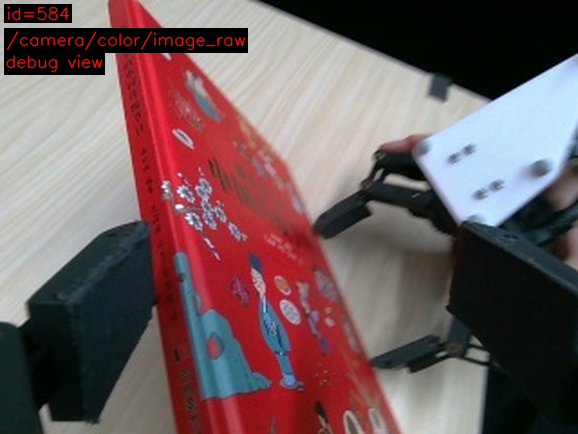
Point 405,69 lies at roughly 45.7 cm from the camera.
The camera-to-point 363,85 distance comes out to 42.1 cm.
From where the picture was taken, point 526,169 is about 17.1 cm away.
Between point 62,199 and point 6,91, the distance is 12.7 cm.
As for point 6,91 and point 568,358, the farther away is point 6,91.
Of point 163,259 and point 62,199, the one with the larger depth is point 62,199.
